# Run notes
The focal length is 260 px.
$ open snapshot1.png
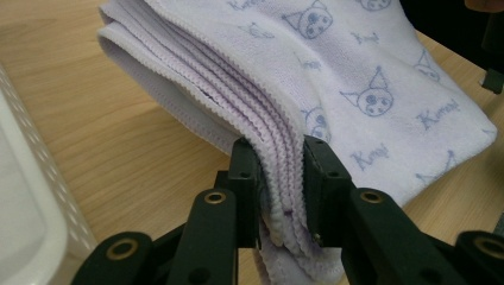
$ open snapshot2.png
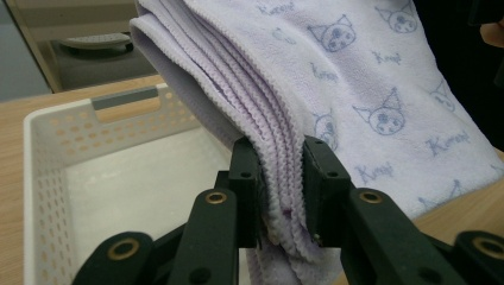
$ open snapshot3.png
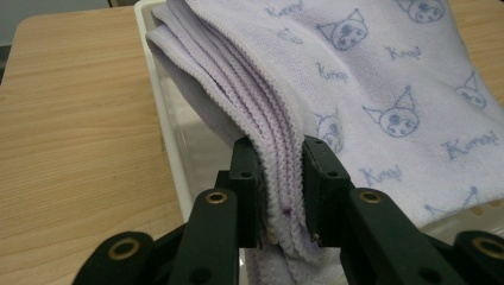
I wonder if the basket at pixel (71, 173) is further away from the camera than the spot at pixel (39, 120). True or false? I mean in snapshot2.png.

True

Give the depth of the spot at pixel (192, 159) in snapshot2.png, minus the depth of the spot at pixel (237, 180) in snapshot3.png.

29cm

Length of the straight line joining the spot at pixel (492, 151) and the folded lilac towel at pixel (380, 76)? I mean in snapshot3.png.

7cm

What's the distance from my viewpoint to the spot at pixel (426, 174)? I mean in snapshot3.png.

13cm

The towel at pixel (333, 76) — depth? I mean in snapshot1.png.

15cm

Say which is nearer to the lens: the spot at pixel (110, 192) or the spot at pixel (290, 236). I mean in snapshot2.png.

The spot at pixel (290, 236)

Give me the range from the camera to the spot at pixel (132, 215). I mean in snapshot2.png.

29cm

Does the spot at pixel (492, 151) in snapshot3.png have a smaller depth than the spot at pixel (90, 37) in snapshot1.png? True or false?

True

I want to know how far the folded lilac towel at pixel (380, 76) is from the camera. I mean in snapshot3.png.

15cm

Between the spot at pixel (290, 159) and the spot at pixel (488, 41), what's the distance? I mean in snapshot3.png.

49cm

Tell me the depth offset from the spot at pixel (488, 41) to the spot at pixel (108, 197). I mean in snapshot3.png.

-18cm

